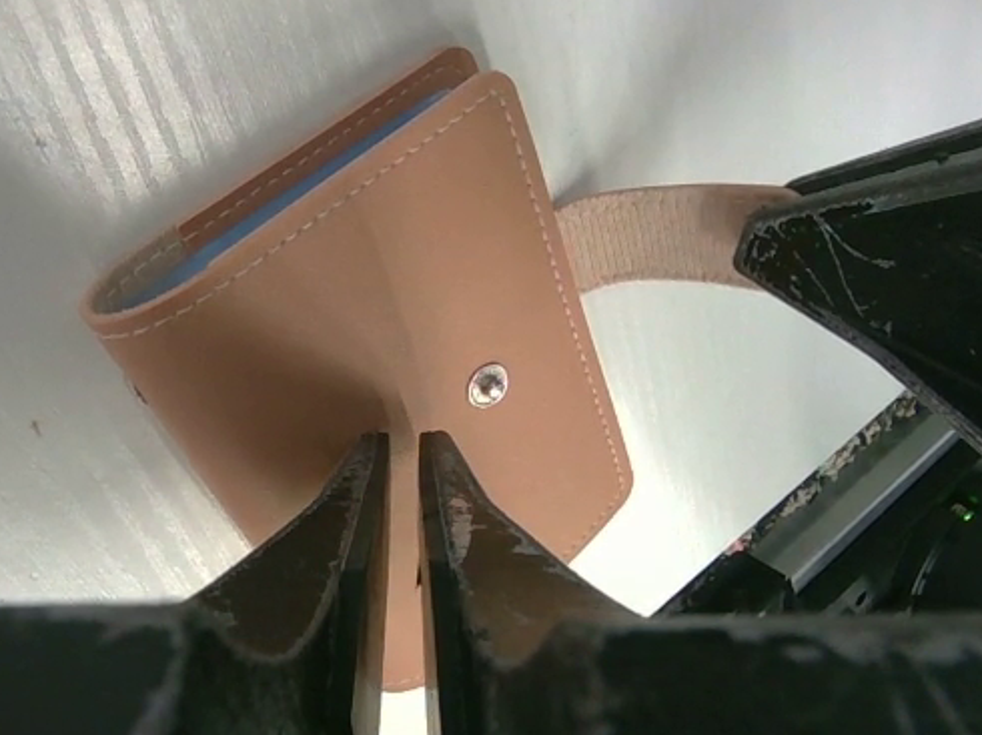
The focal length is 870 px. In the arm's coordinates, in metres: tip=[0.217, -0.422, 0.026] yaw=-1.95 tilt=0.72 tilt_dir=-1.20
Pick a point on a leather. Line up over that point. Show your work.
Leather: pixel (319, 343)
Where the gripper would land: (347, 400)
Offset right in the picture ≈ -0.013 m
Offset up in the picture ≈ 0.022 m
Picture right, in the arm's axes = (cos(yaw), sin(yaw)) = (cos(-1.95), sin(-1.95)) = (-0.370, -0.929)
Picture up, in the arm's axes = (-sin(yaw), cos(yaw)) = (0.929, -0.370)
Move = offset right × picture right + offset up × picture up = -0.013 × (-0.370, -0.929) + 0.022 × (0.929, -0.370) = (0.025, 0.004) m
Goal = tip + move = (0.217, -0.422) + (0.025, 0.004) = (0.242, -0.418) m
Length of the move = √(0.025² + 0.004²) = 0.025 m
Lined up already (within 0.02 m)? 0.025 ≥ 0.02, so no
